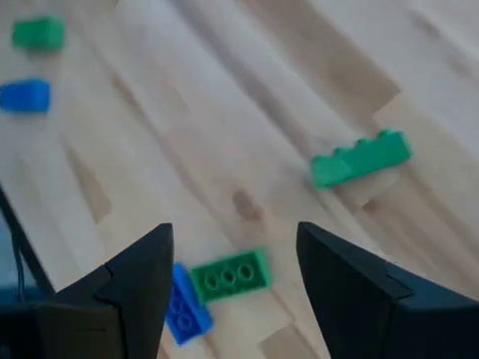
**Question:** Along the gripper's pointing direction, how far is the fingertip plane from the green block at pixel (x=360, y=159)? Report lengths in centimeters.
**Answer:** 12.2

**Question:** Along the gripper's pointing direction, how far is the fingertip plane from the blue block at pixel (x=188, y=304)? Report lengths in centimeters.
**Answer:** 13.6

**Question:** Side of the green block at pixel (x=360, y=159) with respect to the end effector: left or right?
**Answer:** right

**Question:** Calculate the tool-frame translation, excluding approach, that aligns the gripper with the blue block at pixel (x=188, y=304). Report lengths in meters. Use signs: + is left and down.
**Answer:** (0.030, 0.150)

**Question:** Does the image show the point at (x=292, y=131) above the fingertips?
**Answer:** yes

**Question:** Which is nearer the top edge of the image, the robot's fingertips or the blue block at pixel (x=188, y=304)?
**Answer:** the robot's fingertips

